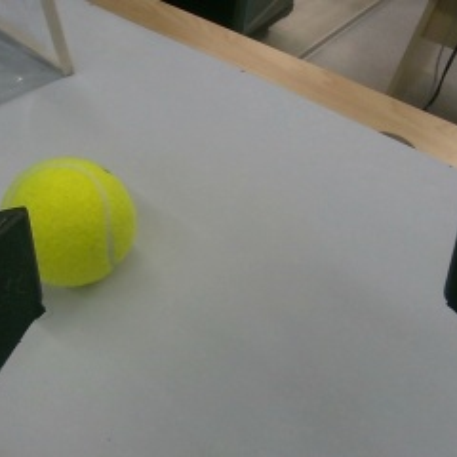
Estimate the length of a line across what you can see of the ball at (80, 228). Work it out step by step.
Physical size ≈ 6.4 cm
Opposite edges: (44, 161), (106, 275)
Size in pixels = √((106 - 44)² + (275 - 161)²) = 130 px
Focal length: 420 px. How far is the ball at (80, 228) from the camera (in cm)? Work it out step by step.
Distance = focal length × physical size / size in pixels = 420 × 6.4 / 130 = 20.7 cm
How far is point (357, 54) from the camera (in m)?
1.751
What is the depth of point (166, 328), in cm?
22.0
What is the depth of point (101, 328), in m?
0.217
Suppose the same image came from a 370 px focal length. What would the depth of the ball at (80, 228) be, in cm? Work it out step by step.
Distance = focal length × physical size / size in pixels = 370 × 6.4 / 130 = 18.2 cm
